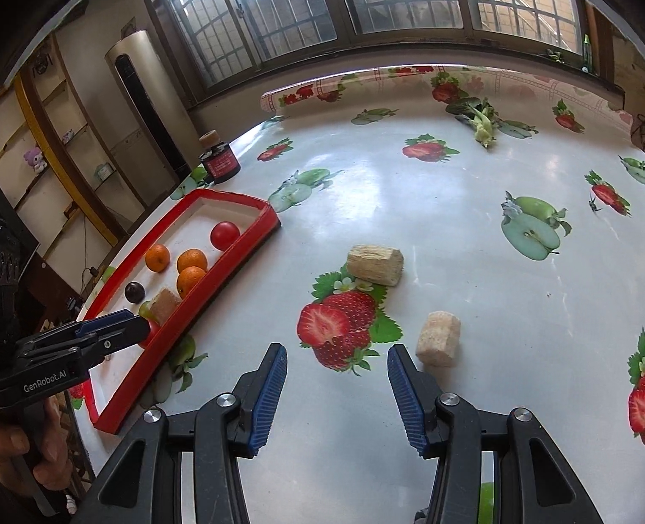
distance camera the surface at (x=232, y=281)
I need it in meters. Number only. 0.241
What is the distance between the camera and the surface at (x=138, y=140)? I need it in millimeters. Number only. 1556
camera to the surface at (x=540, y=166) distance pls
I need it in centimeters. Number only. 22.6
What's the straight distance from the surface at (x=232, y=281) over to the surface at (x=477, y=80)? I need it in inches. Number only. 22.2
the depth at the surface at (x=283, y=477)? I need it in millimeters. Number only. 116
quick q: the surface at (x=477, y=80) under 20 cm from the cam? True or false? False.
